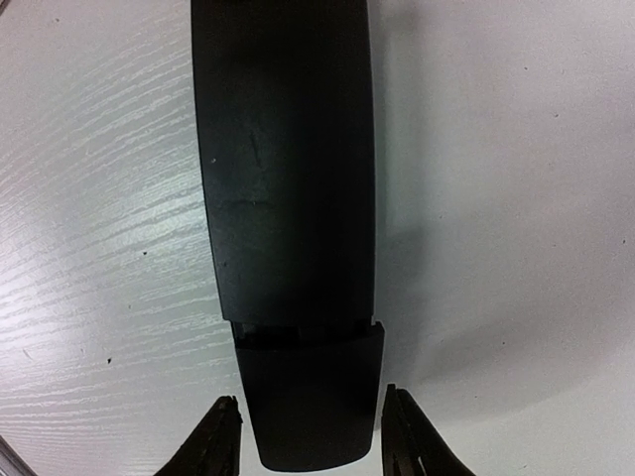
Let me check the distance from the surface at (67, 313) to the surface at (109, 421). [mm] 56 millimeters or so.
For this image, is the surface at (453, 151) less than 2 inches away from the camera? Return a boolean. false
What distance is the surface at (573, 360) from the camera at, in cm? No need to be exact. Looks like 10 centimeters.
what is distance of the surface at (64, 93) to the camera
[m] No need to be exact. Maybe 0.07 meters.
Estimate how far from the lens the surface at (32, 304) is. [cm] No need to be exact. It's 10 centimeters away.
